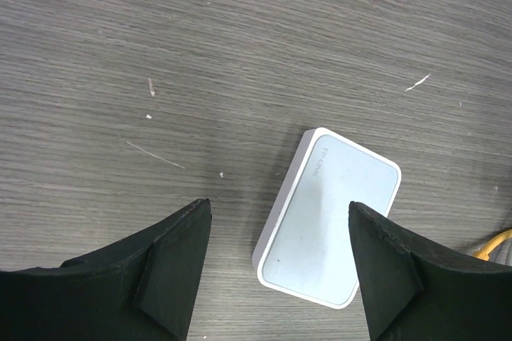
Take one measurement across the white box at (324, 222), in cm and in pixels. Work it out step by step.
Real span ≈ 10.3 cm
Opposite edges: (295, 295), (356, 143)
Apparent span = √((356 - 295)² + (295 - 143)²) = 164 px
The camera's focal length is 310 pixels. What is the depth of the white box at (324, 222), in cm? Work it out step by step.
Distance = focal length × real span / apparent span = 310 × 10.3 / 164 = 19.5 cm
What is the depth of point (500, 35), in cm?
24.5
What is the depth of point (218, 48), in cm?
19.2
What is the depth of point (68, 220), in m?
0.176
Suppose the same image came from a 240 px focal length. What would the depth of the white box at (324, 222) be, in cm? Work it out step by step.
Distance = focal length × real span / apparent span = 240 × 10.3 / 164 = 15.1 cm
